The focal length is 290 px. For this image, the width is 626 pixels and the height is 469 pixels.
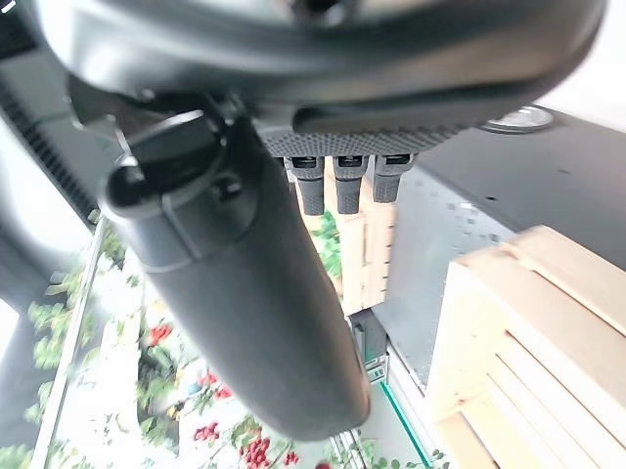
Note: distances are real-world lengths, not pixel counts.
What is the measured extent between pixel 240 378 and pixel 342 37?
73 millimetres

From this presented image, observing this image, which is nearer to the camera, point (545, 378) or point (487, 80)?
point (487, 80)

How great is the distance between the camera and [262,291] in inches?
2.43

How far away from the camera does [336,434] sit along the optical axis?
0.090 meters

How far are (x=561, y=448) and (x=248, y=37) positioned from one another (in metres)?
0.670

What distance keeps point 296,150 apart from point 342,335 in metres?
0.054

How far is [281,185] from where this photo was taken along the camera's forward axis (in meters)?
0.064

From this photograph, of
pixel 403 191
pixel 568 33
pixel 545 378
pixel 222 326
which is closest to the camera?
pixel 568 33

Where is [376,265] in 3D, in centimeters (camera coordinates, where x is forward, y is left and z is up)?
(79.7, -17.8, -5.9)

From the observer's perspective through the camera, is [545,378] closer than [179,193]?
No

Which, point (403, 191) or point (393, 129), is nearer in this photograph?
point (393, 129)

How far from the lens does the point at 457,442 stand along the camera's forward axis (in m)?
0.546

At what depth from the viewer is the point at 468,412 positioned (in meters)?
0.569

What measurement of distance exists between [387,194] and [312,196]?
0.041 m

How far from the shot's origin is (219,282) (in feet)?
0.191

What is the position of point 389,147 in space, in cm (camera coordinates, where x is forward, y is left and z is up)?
(7.8, -2.1, 2.6)

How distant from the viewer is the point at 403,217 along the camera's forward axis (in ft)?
2.236

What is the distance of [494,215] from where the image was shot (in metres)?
0.453

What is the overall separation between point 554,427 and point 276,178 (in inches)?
24.70

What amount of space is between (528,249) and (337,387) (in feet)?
1.219

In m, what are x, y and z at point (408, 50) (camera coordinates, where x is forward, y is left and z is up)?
(0.044, -0.015, 0.029)

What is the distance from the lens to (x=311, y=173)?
14.7 centimetres

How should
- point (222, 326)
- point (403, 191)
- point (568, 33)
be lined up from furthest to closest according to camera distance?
point (403, 191) → point (222, 326) → point (568, 33)
